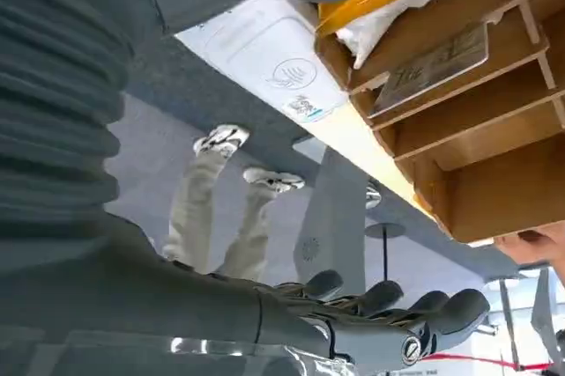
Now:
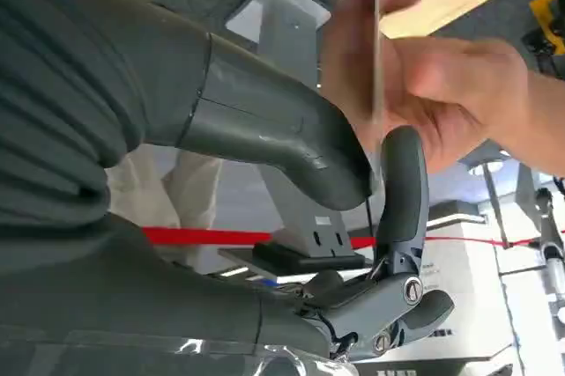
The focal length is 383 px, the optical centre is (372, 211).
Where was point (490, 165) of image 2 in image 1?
[507, 282]
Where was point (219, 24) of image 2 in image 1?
[287, 144]
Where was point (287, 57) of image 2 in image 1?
[343, 184]
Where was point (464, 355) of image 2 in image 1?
out of view
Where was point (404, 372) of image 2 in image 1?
out of view
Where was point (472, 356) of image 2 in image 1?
out of view
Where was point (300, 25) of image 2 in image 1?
hidden
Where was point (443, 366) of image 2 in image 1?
out of view
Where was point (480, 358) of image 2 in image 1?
out of view
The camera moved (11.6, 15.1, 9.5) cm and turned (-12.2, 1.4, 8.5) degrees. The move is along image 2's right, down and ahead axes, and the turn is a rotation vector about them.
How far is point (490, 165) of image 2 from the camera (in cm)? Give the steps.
Same point in image 1: (507, 282)
Lens distortion: small
Corrected for the turn = (507, 282) rotated by (12.2, -1.4, -8.5) degrees = (498, 180)
Shift in y = 180 - 165 = 15 px
Pixels from centre = 180 - 211 = -31 px
Depth = (focal length * move down - pixels from centre * move ahead) / shift = (383 * 15.1 - (-31) * 9.5) / 15 = (5783.3 - (-294.5)) / 15 = 6077.8 / 15 = 405.2 cm
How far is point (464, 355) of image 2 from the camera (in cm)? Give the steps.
Same point in image 1: out of view, so can't triangulate
Estimated depth ~ 503.5 cm
